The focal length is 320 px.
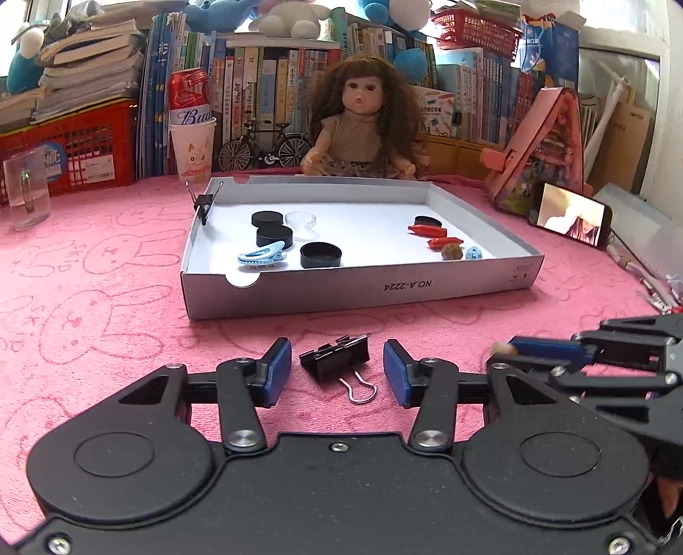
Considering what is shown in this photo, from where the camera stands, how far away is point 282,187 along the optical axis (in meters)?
0.383

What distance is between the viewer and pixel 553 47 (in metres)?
0.526

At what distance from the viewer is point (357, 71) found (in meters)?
0.418

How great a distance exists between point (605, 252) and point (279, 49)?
0.681 m

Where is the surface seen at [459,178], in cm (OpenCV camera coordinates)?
(25.0, -19.0, 61.7)

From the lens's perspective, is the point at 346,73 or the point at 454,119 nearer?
the point at 346,73

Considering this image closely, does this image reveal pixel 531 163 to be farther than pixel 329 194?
Yes

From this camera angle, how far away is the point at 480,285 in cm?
24.2

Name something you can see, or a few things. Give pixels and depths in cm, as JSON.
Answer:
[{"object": "white tray", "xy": [363, 290], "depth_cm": 20.8}, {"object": "black binder clip", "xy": [335, 361], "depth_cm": 15.8}, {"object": "blue clip", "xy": [263, 256], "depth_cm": 24.2}]

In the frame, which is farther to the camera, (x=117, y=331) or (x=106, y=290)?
(x=106, y=290)

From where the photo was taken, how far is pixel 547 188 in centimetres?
43.3

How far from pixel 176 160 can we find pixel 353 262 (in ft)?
1.178

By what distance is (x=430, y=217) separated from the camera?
0.380m

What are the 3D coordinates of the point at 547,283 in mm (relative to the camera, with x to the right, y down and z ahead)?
(220, 15, 286)

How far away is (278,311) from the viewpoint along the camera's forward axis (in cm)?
19.9

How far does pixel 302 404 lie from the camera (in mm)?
147

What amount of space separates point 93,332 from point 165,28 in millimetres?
489

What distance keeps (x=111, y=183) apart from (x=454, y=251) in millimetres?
537
